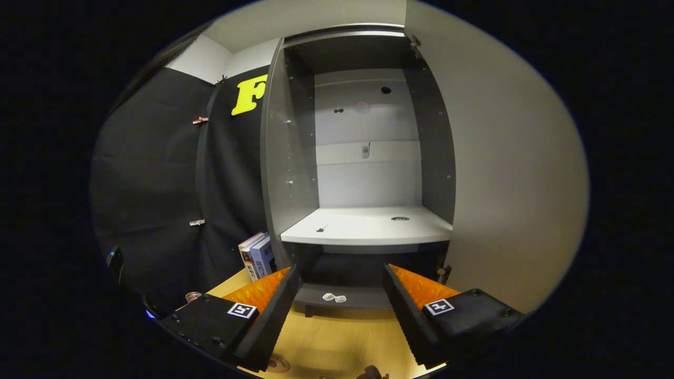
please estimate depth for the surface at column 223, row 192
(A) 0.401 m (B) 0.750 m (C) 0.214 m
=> B
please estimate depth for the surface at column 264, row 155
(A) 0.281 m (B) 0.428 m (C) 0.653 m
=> A
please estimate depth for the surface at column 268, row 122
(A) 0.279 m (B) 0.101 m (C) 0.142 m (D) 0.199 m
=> A
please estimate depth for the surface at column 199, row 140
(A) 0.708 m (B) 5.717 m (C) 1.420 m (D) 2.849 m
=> A
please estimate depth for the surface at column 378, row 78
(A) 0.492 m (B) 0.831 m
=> A
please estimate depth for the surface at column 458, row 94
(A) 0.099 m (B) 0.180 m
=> B
